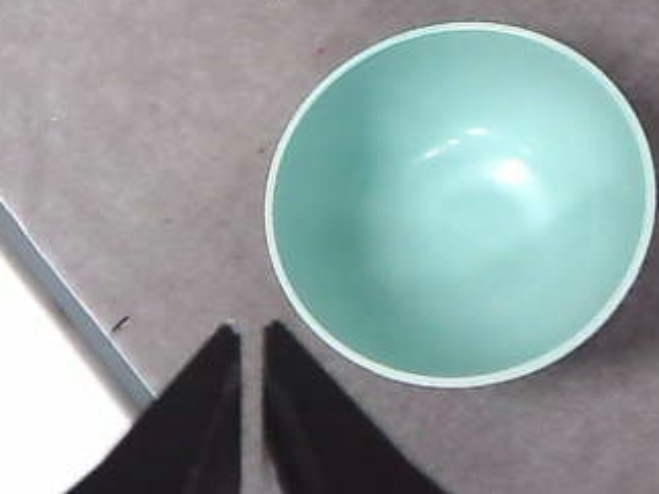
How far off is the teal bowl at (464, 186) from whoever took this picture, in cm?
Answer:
roughly 34.0 centimeters
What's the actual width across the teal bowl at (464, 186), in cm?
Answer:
roughly 11.8 centimeters
